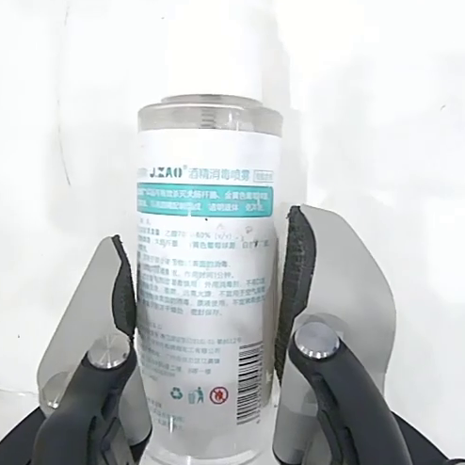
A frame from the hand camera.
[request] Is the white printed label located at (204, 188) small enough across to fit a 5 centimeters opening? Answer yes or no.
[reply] yes
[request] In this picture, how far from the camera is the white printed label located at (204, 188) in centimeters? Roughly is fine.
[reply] That's 9 centimeters.
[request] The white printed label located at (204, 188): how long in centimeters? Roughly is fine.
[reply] That's around 7 centimeters.
